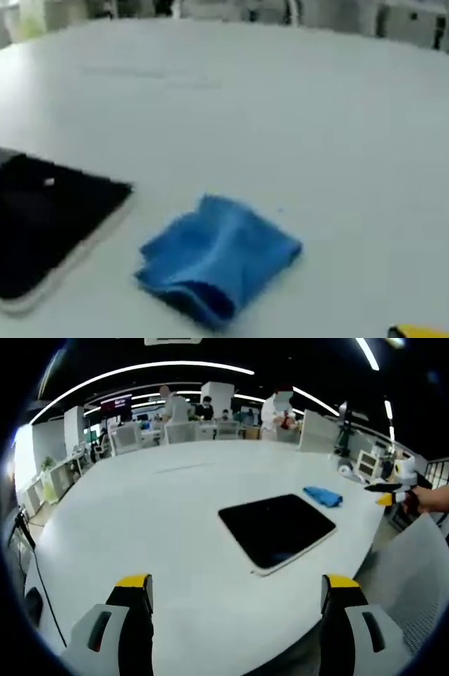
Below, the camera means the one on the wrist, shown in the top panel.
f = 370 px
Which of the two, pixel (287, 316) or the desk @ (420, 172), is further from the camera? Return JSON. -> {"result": "desk @ (420, 172)"}
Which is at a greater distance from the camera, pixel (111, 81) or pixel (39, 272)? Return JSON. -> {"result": "pixel (111, 81)"}
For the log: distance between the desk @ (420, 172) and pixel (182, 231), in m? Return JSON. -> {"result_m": 0.243}
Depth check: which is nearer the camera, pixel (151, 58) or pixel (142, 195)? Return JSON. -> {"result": "pixel (142, 195)"}
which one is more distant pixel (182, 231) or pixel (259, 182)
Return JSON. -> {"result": "pixel (259, 182)"}
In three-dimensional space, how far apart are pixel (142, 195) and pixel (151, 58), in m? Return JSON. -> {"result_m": 0.487}
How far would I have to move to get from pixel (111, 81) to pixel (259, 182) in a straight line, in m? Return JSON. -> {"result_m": 0.403}
